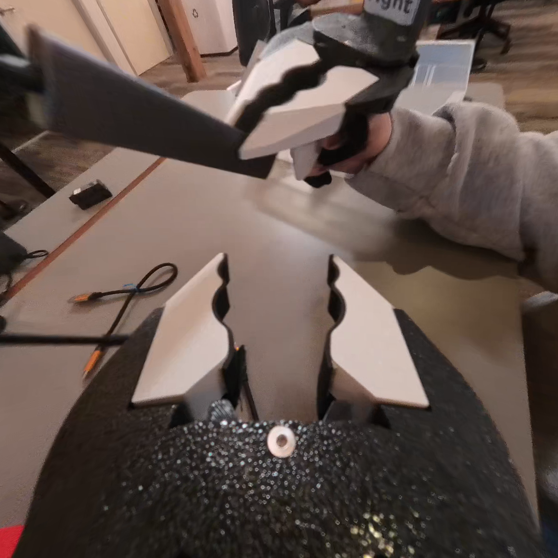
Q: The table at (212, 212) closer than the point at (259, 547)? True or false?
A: false
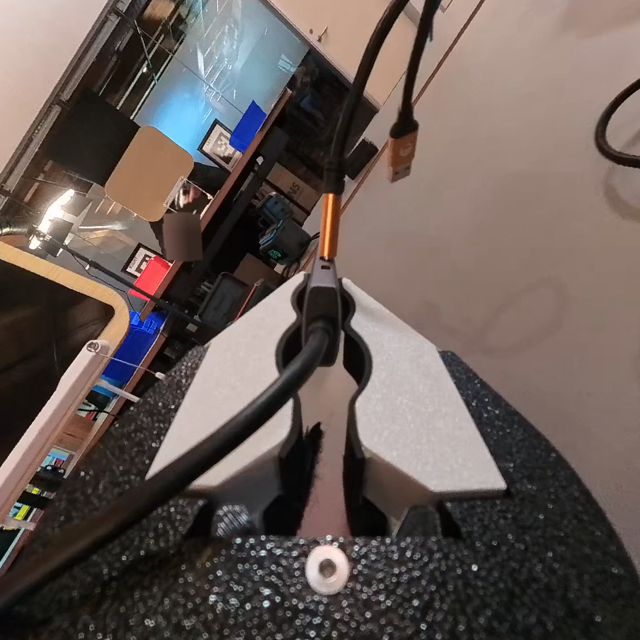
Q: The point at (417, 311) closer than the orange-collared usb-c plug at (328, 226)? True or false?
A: false
